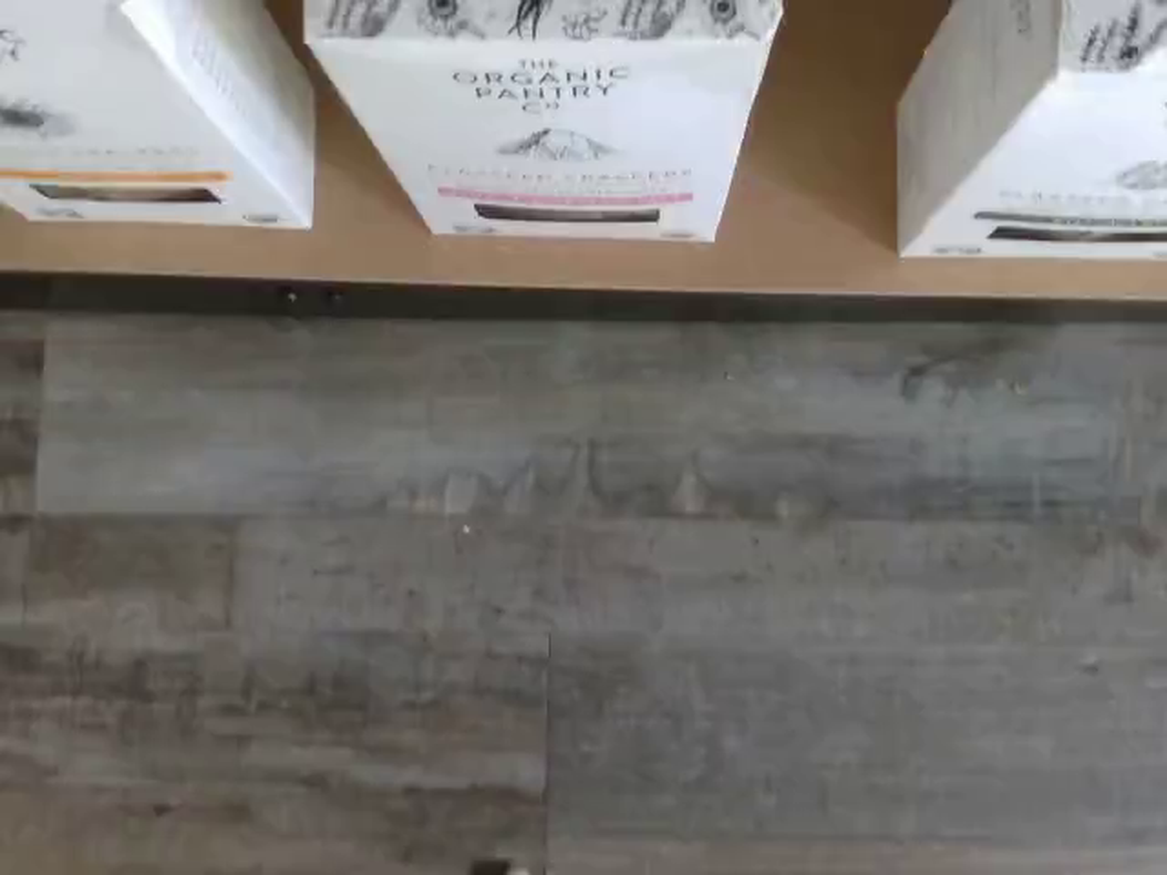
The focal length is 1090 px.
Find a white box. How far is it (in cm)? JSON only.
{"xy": [1065, 137], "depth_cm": 31.8}
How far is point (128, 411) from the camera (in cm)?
53.1
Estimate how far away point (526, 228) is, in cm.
44.5
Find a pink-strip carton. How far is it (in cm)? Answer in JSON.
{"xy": [566, 126], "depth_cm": 33.2}
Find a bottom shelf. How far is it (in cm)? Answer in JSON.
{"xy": [819, 183], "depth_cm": 46.2}
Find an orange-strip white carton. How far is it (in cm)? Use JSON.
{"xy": [146, 112], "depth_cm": 34.9}
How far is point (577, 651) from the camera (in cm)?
51.1
